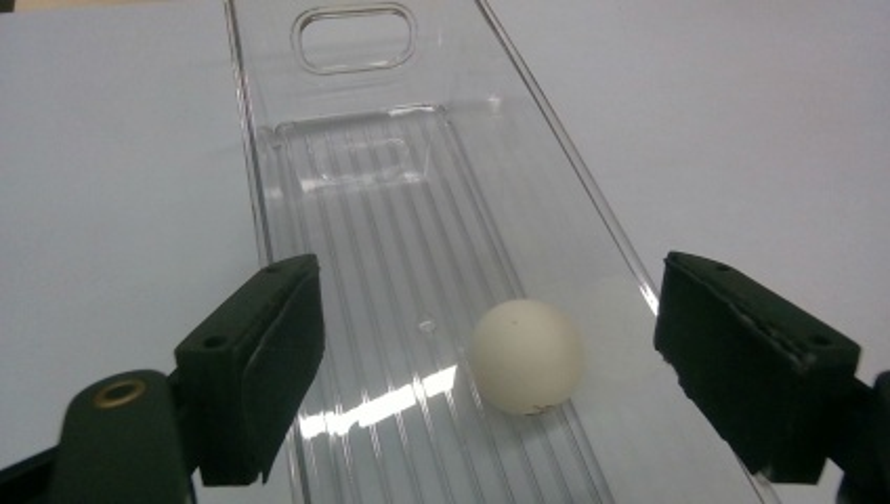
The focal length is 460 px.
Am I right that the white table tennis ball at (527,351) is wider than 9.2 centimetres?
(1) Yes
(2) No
(2) No
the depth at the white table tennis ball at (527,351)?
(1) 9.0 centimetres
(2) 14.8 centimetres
(2) 14.8 centimetres
